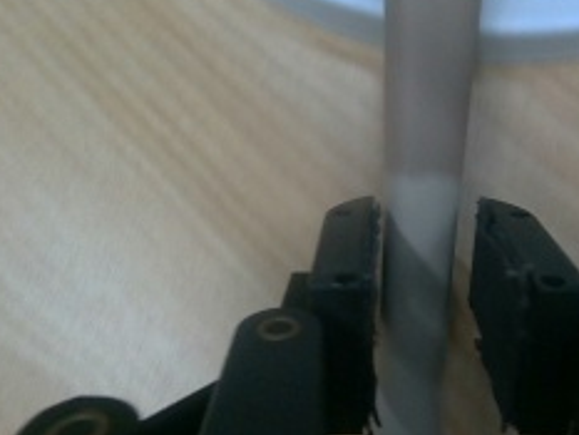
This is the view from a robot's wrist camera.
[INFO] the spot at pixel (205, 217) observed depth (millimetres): 126
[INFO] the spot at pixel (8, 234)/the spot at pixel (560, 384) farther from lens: spot at pixel (8, 234)
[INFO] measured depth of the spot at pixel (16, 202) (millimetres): 134
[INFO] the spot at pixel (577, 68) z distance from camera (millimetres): 122
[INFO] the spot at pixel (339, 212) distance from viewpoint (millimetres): 95
